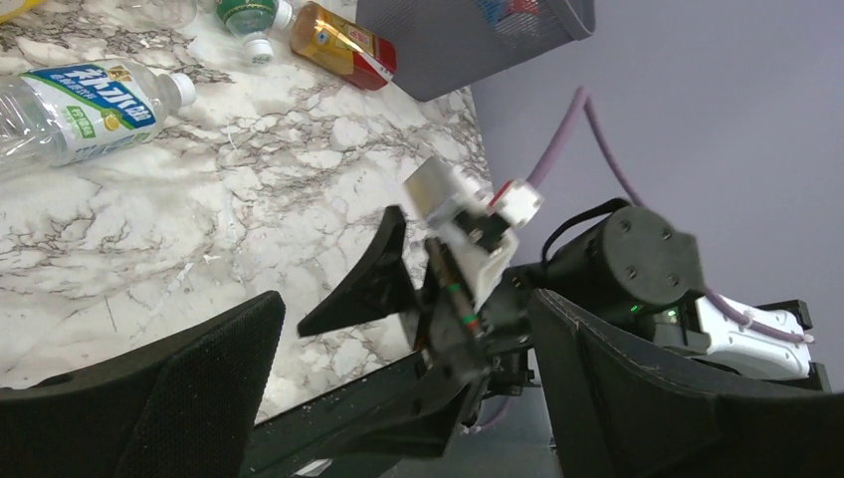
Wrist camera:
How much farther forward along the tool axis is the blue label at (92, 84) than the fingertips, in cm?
22.6

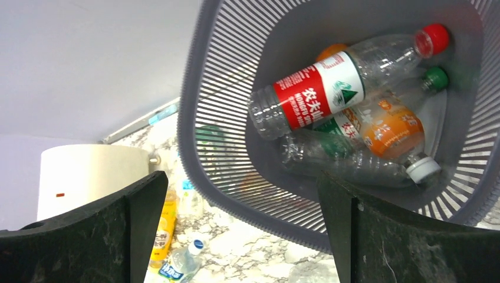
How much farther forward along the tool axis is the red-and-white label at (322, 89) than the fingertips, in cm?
13.7

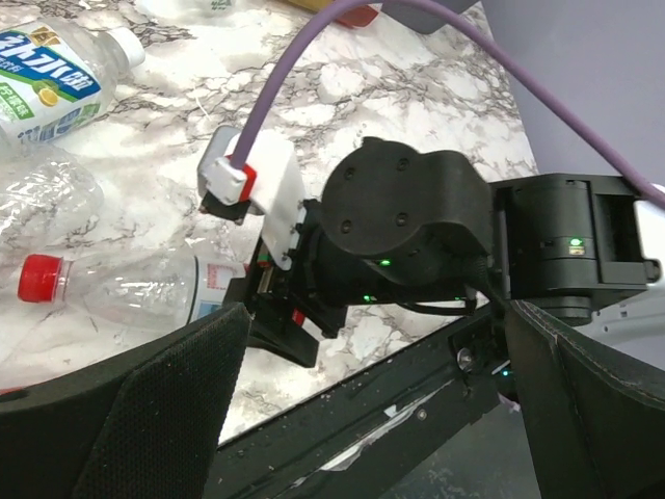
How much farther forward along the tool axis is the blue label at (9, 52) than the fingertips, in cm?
21.0

